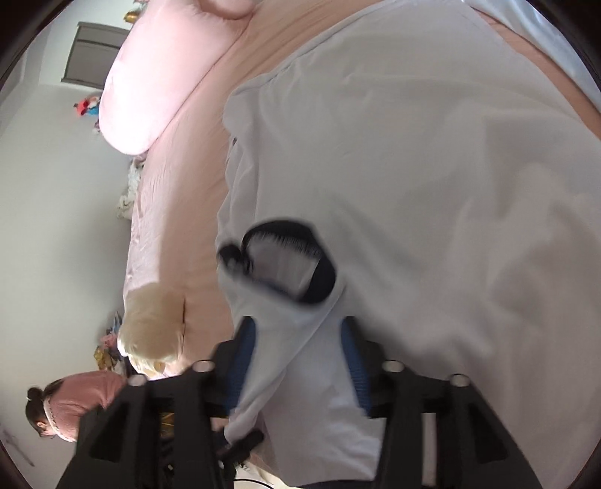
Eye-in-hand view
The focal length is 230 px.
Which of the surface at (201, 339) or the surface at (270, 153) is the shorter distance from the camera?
The surface at (270, 153).
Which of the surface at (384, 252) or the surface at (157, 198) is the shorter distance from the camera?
The surface at (384, 252).
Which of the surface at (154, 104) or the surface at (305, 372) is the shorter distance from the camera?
The surface at (305, 372).
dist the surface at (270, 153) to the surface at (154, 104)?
723 mm.
